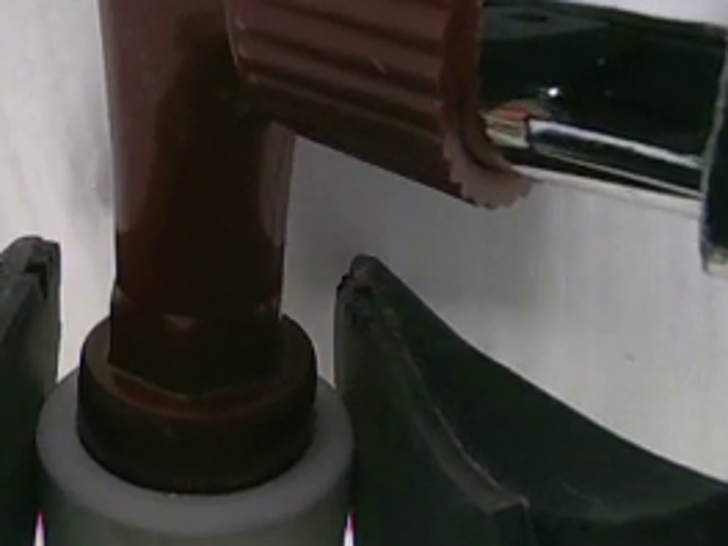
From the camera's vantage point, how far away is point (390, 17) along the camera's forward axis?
0.082m

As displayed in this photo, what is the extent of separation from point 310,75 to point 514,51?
0.017m

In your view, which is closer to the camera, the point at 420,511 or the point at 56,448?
the point at 420,511

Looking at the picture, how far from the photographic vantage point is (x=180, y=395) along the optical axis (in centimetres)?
11.6

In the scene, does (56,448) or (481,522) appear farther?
(56,448)

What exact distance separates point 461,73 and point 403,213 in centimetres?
6.5

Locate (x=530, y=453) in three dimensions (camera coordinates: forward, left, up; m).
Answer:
(0.084, -0.012, -0.013)

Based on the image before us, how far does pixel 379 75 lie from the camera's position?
0.279 ft

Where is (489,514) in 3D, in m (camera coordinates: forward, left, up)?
(0.072, -0.008, -0.015)

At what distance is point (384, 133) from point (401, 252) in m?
0.062

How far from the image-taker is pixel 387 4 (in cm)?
8.2

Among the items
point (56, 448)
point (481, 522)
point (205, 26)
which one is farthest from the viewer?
point (56, 448)

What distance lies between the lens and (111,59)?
104 mm

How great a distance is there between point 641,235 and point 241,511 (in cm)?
6.2

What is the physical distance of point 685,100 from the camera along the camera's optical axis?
0.078m

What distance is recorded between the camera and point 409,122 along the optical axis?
3.37 inches

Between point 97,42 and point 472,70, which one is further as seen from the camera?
point 97,42

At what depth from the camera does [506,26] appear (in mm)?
81

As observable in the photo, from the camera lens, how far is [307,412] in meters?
0.125

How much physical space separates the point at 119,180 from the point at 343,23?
0.119 feet

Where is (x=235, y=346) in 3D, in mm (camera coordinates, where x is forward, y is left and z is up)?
(116, 14, -8)

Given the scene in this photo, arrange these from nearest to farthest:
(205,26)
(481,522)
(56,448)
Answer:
(481,522) < (205,26) < (56,448)

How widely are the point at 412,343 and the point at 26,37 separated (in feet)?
0.234
